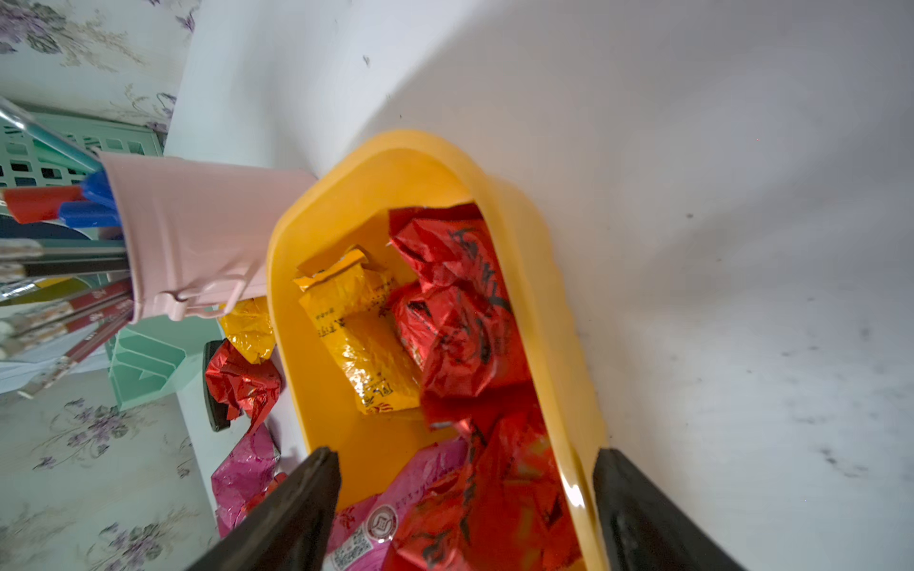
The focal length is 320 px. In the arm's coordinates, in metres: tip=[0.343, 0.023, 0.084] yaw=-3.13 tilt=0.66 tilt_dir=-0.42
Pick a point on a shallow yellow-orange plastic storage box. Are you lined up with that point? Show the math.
Shallow yellow-orange plastic storage box: at (345, 162)
Spot straight below the gripper: (552, 366)
Error right in the image ≈ -0.065 m
Error up in the image ≈ 0.087 m
Image right, in the arm's axes = (cos(yaw), sin(yaw)) = (cos(-3.13), sin(-3.13)) = (-1.000, -0.012)
Image up, in the arm's axes = (-sin(yaw), cos(yaw)) = (0.012, -1.000)
Move = error right * image right + error up * image up = -0.065 * (-1.000, -0.012) + 0.087 * (0.012, -1.000) = (0.066, -0.086) m
Goal = tip + move = (0.343, 0.023) + (0.066, -0.086) = (0.409, -0.063) m
Length of the move = sqrt(0.066^2 + (-0.086)^2) = 0.108 m
Lined up (within 0.02 m)? 0.108 >= 0.02, so no
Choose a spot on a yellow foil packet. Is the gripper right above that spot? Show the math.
Yellow foil packet: at (361, 345)
Spot straight below the gripper: (552, 366)
Error right in the image ≈ -0.086 m
Error up in the image ≈ 0.005 m
Image right, in the arm's axes = (cos(yaw), sin(yaw)) = (cos(-3.13), sin(-3.13)) = (-1.000, -0.012)
Image up, in the arm's axes = (-sin(yaw), cos(yaw)) = (0.012, -1.000)
Move = error right * image right + error up * image up = -0.086 * (-1.000, -0.012) + 0.005 * (0.012, -1.000) = (0.086, -0.004) m
Goal = tip + move = (0.343, 0.023) + (0.086, -0.004) = (0.429, 0.019) m
Length of the move = sqrt(0.086^2 + (-0.004)^2) = 0.086 m
Lined up (within 0.02 m)? 0.086 >= 0.02, so no
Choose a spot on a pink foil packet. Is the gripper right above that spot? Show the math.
Pink foil packet: at (396, 499)
Spot straight below the gripper: (552, 366)
Error right in the image ≈ -0.055 m
Error up in the image ≈ -0.060 m
Image right, in the arm's axes = (cos(yaw), sin(yaw)) = (cos(-3.13), sin(-3.13)) = (-1.000, -0.012)
Image up, in the arm's axes = (-sin(yaw), cos(yaw)) = (0.012, -1.000)
Move = error right * image right + error up * image up = -0.055 * (-1.000, -0.012) + (-0.060) * (0.012, -1.000) = (0.054, 0.061) m
Goal = tip + move = (0.343, 0.023) + (0.054, 0.061) = (0.397, 0.084) m
Length of the move = sqrt(0.054^2 + 0.061^2) = 0.081 m
Lined up (within 0.02 m)? 0.081 >= 0.02, so no
